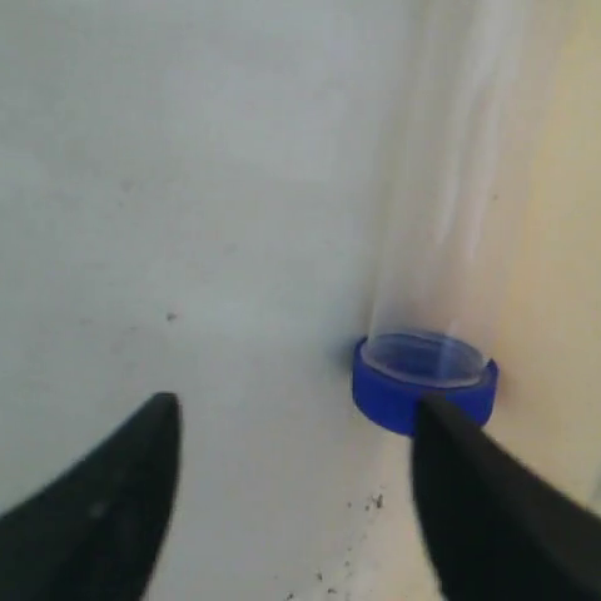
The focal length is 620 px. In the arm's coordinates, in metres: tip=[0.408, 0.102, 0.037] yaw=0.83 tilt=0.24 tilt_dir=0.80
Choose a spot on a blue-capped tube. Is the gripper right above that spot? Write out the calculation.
Blue-capped tube: pixel (428, 382)
Where the gripper would land: (261, 342)
Offset right in the image: about 0.037 m
Offset up in the image: about -0.003 m
Image right, in the arm's axes = (cos(yaw), sin(yaw)) = (cos(0.83), sin(0.83)) = (0.675, 0.738)
Image up, in the arm's axes = (-sin(yaw), cos(yaw)) = (-0.738, 0.675)
Move = offset right * image right + offset up * image up = 0.037 * (0.675, 0.738) + (-0.003) * (-0.738, 0.675) = (0.027, 0.025) m
Goal = tip + move = (0.408, 0.102) + (0.027, 0.025) = (0.435, 0.127) m
Length of the move = sqrt(0.027^2 + 0.025^2) = 0.037 m
Lined up (within 0.02 m)? 0.037 >= 0.02, so no
